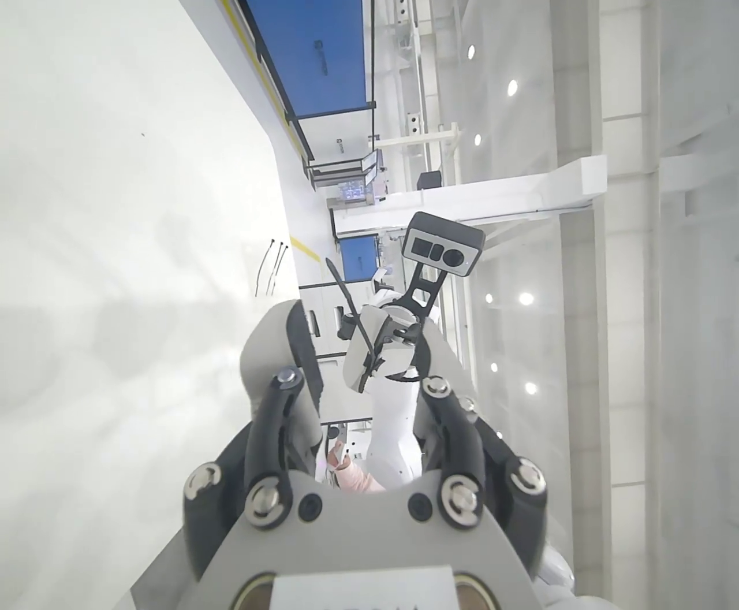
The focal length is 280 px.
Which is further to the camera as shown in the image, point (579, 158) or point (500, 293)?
point (500, 293)

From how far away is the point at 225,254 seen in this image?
367 mm

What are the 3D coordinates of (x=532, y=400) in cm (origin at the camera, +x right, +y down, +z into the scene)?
(283.4, 130.8, 441.0)

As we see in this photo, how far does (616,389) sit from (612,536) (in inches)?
70.60

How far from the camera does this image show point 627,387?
296.6 centimetres

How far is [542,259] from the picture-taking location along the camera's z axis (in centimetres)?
393.2

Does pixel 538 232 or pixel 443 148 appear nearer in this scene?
pixel 538 232

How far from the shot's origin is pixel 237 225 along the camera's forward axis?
16.21 inches

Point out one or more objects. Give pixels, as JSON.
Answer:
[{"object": "black zip tie", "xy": [346, 294]}]

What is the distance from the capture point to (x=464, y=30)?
4380 mm

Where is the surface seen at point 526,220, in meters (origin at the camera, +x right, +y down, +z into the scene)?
(2.590, -1.649, 4.153)

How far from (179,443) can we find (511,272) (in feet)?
17.114

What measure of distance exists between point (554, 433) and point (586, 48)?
5054mm

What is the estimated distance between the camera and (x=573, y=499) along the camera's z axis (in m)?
3.830

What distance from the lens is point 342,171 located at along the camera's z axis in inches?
137.79

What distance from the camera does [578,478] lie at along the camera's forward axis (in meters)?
3.759

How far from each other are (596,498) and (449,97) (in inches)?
275.44

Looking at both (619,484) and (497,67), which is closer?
(619,484)
